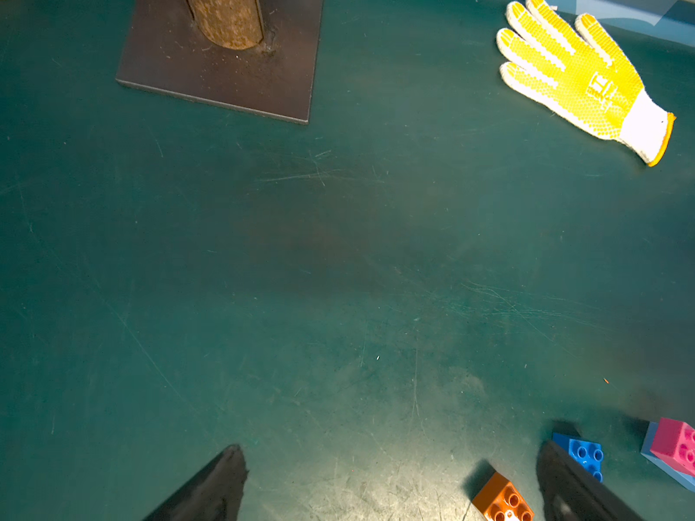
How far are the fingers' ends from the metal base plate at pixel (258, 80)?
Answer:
Approx. 28.6 cm
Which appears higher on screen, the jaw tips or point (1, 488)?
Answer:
The jaw tips
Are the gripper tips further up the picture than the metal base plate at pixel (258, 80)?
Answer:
No
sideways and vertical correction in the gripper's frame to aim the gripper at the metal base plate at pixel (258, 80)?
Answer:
Left by 11.5 cm; up by 11.5 cm
